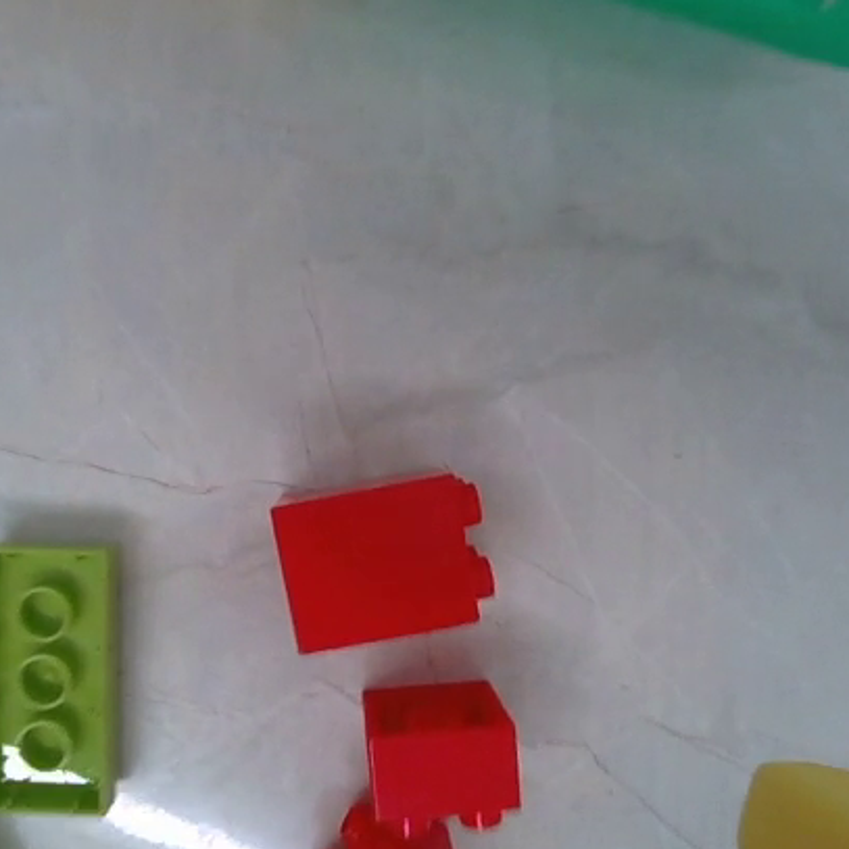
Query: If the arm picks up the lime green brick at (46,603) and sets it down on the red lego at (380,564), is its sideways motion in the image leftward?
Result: no
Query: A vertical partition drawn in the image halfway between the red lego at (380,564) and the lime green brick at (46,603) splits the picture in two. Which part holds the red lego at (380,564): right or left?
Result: right
